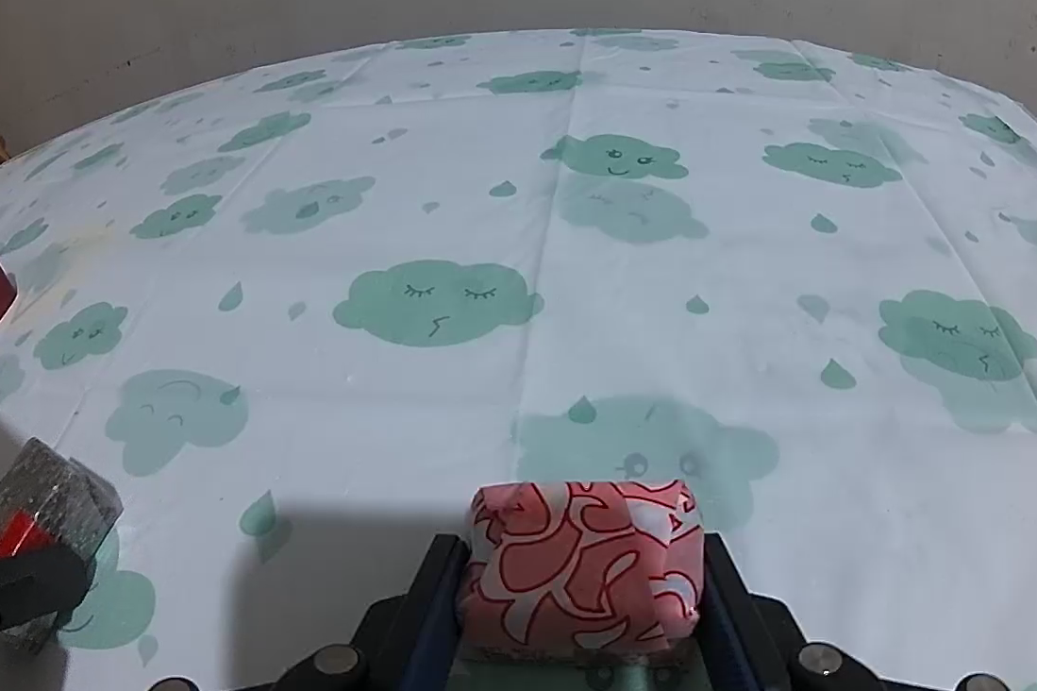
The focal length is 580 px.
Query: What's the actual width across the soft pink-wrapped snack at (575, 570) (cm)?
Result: Something like 4.3 cm.
